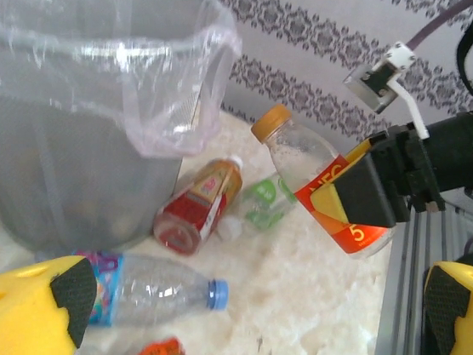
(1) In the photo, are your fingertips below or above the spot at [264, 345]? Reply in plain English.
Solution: The fingertips appear above the spot at [264, 345] in the photo.
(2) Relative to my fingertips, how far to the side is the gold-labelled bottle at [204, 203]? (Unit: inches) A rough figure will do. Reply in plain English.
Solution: In the left-right direction, the gold-labelled bottle at [204, 203] is displaced from the claw by 3 in left.
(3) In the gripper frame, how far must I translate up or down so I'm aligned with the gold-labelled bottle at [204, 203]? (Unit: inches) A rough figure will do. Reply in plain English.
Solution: The up/down offset of the gold-labelled bottle at [204, 203] from the tool axis, in the gripper frame, is 7 in down.
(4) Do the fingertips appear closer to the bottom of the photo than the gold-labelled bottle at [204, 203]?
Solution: Yes.
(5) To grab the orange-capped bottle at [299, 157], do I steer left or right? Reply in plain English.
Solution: For alignment with the orange-capped bottle at [299, 157], the direction of travel is right.
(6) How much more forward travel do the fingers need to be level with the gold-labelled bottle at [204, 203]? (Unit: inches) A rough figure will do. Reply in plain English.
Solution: Measured along the approach axis, the fingertips are short of the gold-labelled bottle at [204, 203] by 11 in.
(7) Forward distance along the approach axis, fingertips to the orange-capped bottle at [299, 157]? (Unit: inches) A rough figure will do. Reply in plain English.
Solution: To be level with the orange-capped bottle at [299, 157], the gripper must still advance 8 in.
